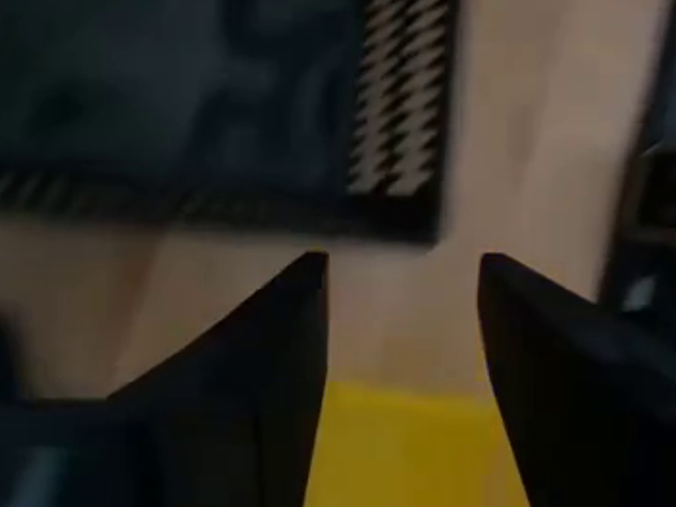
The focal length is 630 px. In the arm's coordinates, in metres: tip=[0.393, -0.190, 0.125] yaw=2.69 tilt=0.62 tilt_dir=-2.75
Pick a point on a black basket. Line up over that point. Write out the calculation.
Black basket: pixel (162, 39)
Where the gripper would land: (232, 265)
Gap right in the image ≈ -0.028 m
Gap up in the image ≈ 0.079 m
Image right, in the arm's axes = (cos(yaw), sin(yaw)) = (cos(2.69), sin(2.69)) = (-0.900, 0.436)
Image up, in the arm's axes = (-sin(yaw), cos(yaw)) = (-0.436, -0.900)
Move = gap right * image right + gap up * image up = -0.028 * (-0.900, 0.436) + 0.079 * (-0.436, -0.900) = (-0.009, -0.083) m
Goal = tip + move = (0.393, -0.190) + (-0.009, -0.083) = (0.384, -0.273) m
Distance to move = sqrt((-0.009)^2 + (-0.083)^2) = 0.083 m
Lined up before moving (within 0.02 m)? 0.083 >= 0.02, so no
